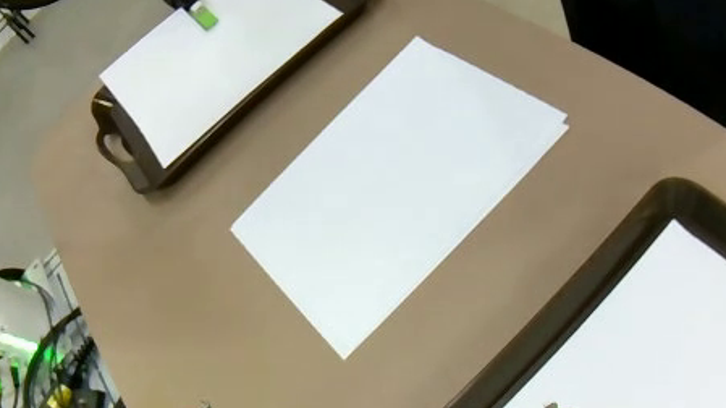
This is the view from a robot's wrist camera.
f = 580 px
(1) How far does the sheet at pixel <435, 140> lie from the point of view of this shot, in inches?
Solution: 22.3in from the camera.
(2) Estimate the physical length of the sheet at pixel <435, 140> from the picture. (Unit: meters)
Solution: 0.302m.
